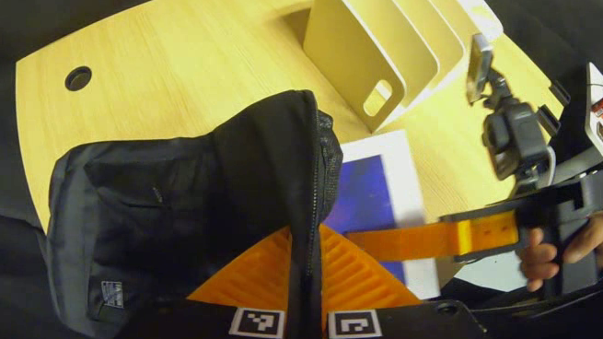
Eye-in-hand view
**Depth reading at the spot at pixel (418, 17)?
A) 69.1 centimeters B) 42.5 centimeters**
B)

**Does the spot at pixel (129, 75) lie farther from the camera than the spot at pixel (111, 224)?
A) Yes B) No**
A)

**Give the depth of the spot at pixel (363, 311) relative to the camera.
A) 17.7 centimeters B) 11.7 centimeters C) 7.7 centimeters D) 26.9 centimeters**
C)

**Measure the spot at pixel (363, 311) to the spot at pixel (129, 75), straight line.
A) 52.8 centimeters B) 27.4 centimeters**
A)

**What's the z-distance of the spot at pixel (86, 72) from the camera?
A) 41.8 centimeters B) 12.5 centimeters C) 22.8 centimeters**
A)

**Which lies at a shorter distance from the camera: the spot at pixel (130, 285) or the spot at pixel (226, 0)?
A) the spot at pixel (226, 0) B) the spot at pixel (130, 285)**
B)

